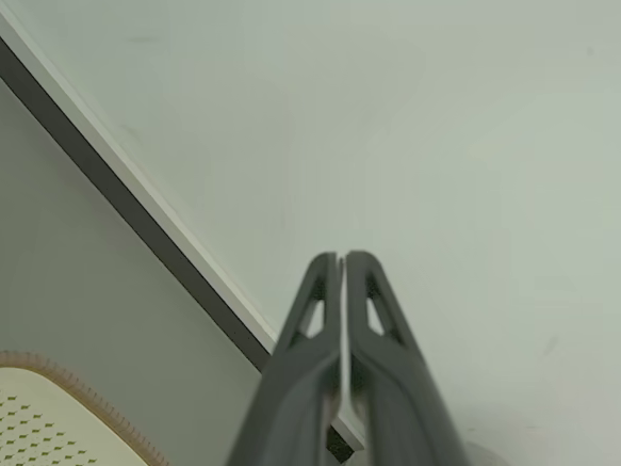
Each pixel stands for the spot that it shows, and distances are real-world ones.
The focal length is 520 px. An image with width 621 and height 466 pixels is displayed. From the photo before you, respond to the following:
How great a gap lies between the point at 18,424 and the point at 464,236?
0.521 m

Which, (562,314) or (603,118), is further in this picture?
(562,314)

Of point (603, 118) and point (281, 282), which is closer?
point (603, 118)

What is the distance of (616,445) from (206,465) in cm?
65.3

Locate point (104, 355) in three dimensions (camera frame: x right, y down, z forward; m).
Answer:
(-0.244, 0.146, 0.626)

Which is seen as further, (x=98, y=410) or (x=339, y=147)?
(x=339, y=147)

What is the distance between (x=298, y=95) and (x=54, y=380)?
0.384 meters

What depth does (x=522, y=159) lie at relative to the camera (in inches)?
23.52

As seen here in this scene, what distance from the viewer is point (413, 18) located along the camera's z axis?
1.759ft

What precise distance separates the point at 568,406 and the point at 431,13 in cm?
63.2

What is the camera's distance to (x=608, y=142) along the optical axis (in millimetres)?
569

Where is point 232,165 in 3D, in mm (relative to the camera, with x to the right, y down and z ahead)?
(-99, -86, 667)

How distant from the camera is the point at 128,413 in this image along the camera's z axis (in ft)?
2.038

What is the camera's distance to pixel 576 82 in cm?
54.2

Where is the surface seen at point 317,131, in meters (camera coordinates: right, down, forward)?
(0.009, -0.122, 0.623)

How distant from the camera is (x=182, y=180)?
693 millimetres

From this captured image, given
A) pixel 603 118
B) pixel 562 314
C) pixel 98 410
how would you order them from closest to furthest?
pixel 98 410
pixel 603 118
pixel 562 314

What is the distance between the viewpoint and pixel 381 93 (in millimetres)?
584

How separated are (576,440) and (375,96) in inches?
26.20

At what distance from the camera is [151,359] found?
685 mm

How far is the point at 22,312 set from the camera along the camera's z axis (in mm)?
559

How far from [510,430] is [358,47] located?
662 millimetres

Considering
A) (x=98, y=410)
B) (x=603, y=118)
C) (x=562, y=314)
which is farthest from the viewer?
(x=562, y=314)
